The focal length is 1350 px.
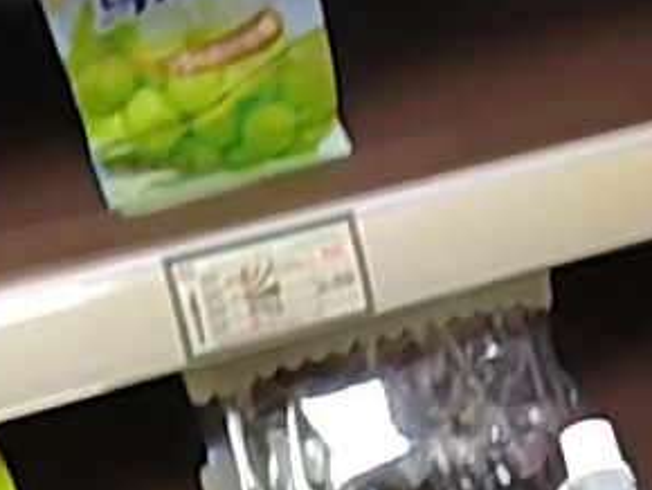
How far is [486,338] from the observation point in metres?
0.53

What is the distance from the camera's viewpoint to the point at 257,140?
1.519 feet

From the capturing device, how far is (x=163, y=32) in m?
0.43

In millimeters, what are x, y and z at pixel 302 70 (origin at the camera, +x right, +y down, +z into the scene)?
(-8, -58, 456)

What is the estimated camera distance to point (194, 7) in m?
0.43

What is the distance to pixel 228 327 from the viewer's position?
44.0cm

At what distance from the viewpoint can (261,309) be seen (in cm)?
44.2

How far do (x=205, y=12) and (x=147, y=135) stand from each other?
0.152 ft

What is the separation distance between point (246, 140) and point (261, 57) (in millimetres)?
30

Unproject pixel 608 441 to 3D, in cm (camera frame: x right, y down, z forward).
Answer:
(8.1, 5.7, 38.3)

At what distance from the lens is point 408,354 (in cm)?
51.8

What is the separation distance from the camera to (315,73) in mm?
457

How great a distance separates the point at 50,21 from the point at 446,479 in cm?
22.4

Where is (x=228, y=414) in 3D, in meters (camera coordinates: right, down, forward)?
(-0.036, 0.064, 0.514)

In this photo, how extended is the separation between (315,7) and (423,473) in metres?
0.19

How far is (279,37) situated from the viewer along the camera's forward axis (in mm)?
445
